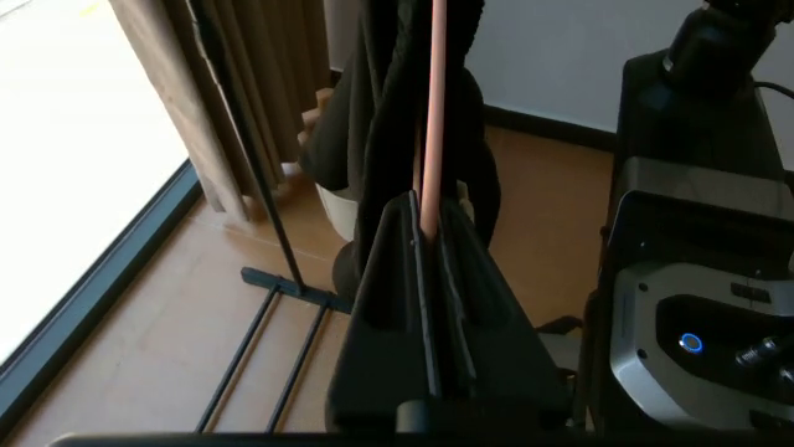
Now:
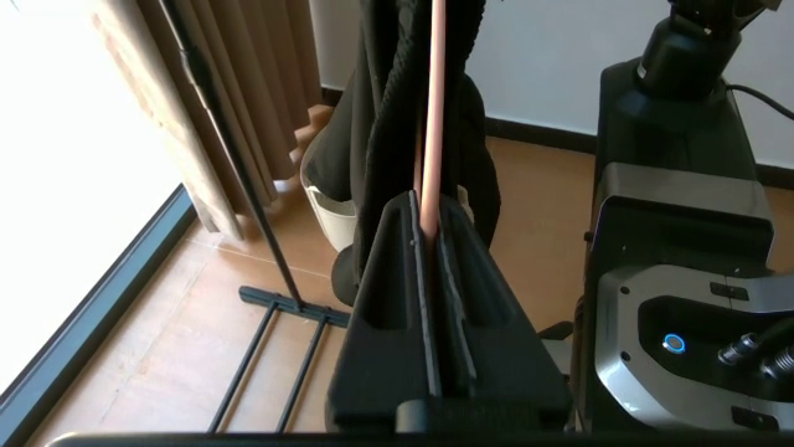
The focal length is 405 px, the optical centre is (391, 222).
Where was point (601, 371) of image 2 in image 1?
[615, 368]
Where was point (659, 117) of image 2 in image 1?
[684, 112]
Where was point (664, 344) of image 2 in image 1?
[680, 343]
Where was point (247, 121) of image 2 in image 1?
[256, 100]
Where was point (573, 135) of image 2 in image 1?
[584, 131]
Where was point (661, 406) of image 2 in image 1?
[678, 406]
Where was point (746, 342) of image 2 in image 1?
[768, 344]
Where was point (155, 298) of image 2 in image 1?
[157, 275]
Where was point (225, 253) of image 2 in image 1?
[229, 234]
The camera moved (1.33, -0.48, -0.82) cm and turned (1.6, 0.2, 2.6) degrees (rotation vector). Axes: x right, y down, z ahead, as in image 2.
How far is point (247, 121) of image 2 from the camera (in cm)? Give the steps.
Match in image 1: (256, 100)
Lens distortion: small
Corrected for the turn = (256, 100) rotated by (-1.6, -0.2, -2.6) degrees = (250, 118)
Shift in x = 250 - 247 = 3 px, too small to triangulate
Depth by eye: about 118.0 cm
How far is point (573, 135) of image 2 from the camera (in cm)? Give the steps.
Match in image 1: (584, 131)
Lens distortion: small
Corrected for the turn = (584, 131) rotated by (-1.6, -0.2, -2.6) degrees = (577, 134)
Shift in x = 577 - 573 = 4 px, too small to triangulate
Depth by eye: about 162.0 cm
